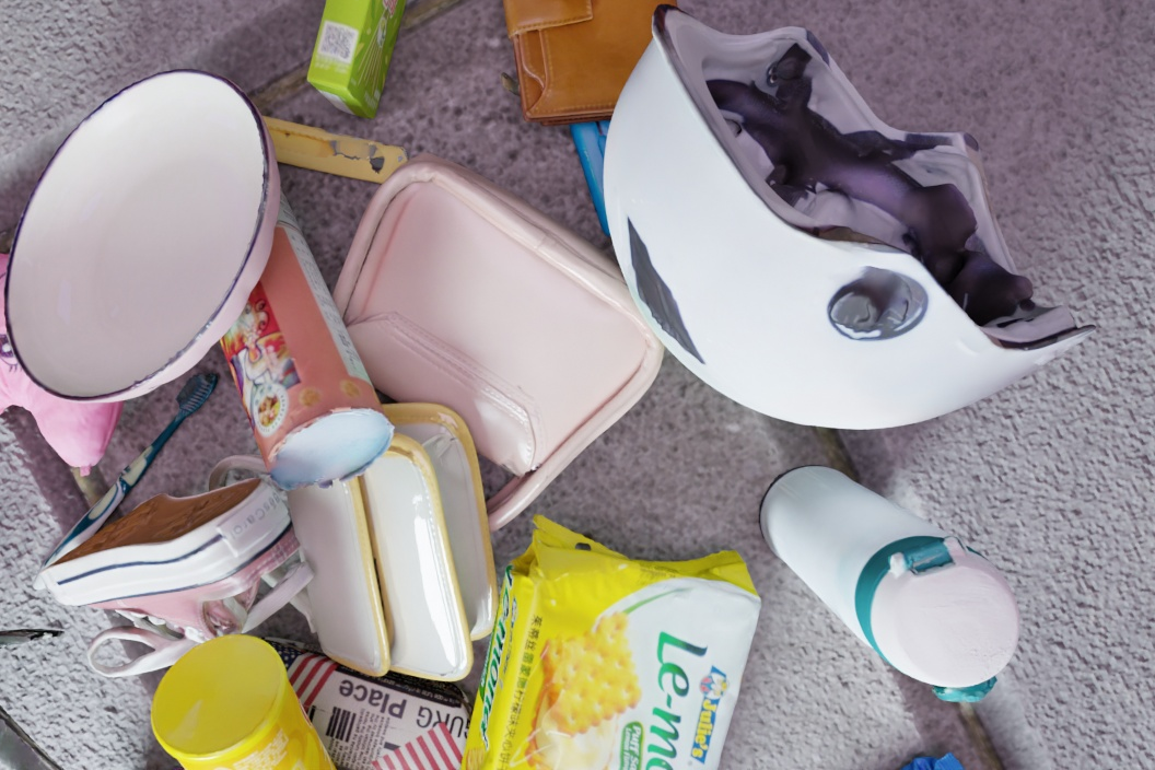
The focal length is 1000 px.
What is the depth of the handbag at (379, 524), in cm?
61.0
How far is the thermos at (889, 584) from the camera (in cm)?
52.2
